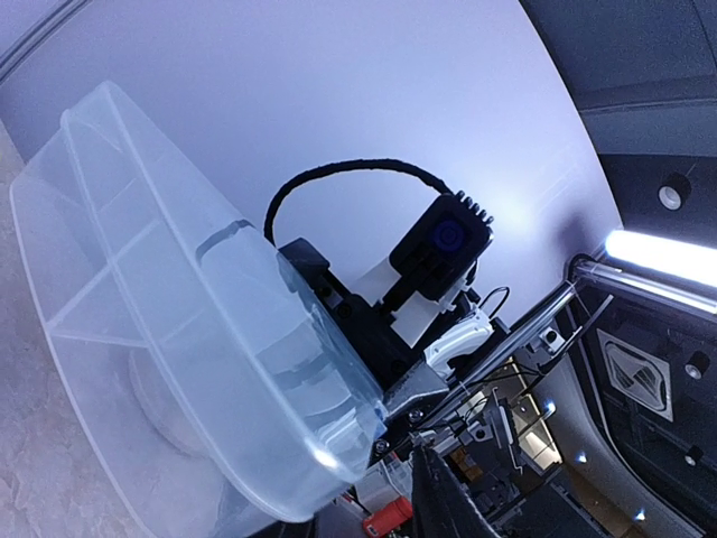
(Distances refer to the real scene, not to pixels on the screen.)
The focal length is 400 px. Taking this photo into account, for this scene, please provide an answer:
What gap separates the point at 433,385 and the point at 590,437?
5901mm

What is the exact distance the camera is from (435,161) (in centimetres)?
68.2

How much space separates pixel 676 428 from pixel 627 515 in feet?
7.888

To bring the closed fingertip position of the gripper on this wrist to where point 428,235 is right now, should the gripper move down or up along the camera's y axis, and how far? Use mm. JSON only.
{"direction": "up", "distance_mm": 68}

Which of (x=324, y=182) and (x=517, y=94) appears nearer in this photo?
(x=324, y=182)

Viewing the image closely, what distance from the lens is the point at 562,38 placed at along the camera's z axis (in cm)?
245.0

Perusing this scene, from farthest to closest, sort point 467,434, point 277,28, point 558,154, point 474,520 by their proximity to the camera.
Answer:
1. point 467,434
2. point 558,154
3. point 277,28
4. point 474,520

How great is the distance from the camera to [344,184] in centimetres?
64.8

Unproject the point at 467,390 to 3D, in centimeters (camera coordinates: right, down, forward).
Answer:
(22.5, 25.2, 78.2)

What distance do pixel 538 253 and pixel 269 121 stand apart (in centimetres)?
59.3

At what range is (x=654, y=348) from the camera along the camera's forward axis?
2841 mm

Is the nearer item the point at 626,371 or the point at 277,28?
the point at 277,28

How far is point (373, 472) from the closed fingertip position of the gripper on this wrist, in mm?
884

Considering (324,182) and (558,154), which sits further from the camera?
(558,154)

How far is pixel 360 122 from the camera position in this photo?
0.633 meters

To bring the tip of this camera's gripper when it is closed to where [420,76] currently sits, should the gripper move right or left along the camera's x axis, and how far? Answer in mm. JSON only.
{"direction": "right", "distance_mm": 106}

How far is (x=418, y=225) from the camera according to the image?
20.1 centimetres

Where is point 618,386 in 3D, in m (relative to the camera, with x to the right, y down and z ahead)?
(2.839, 1.274, 3.575)

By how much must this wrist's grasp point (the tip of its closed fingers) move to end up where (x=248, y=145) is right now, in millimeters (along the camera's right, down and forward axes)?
(-179, -249, 501)

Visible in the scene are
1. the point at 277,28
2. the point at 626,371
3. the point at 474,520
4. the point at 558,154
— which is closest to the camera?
the point at 474,520

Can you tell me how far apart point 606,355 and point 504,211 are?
12.531ft

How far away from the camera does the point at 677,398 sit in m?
2.753

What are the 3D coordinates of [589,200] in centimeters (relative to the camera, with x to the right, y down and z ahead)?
(52.7, -16.0, 79.5)

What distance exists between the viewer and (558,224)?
784 millimetres

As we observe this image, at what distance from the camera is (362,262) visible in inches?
27.03

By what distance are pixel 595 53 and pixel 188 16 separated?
9.606 ft

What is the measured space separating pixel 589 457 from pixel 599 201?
18.118 feet
